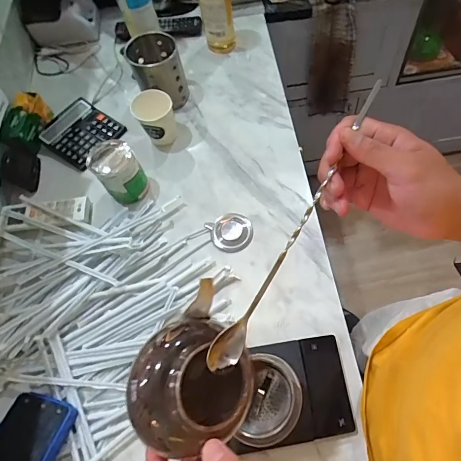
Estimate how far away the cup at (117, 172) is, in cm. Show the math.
Edge pixels: (96, 145), (142, 198)
Real size ≈ 12.7 cm
Size in pixels = √((142 - 96)² + (198 - 145)²) = 70 px
Focal length ≈ 370 px
Depth = focal length × real size / size in pixels = 370 × 12.7 / 70 = 67.1 cm
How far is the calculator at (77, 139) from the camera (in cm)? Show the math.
Edge pixels: (56, 155), (103, 112)
Real size ≈ 13.0 cm
Size in pixels = √((103 - 56)² + (155 - 112)²) = 64 px
Depth = focal length × real size / size in pixels = 370 × 13.0 / 64 = 75.2 cm
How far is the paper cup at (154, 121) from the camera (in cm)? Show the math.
Edge pixels: (157, 89), (158, 146)
Real size ≈ 11.3 cm
Size in pixels = √((158 - 157)² + (146 - 89)²) = 57 px
Depth = focal length × real size / size in pixels = 370 × 11.3 / 57 = 73.4 cm
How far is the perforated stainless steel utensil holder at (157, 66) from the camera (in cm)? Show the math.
Edge pixels: (148, 32), (174, 110)
Real size ≈ 17.2 cm
Size in pixels = √((174 - 148)² + (110 - 32)²) = 82 px
Depth = focal length × real size / size in pixels = 370 × 17.2 / 82 = 77.6 cm
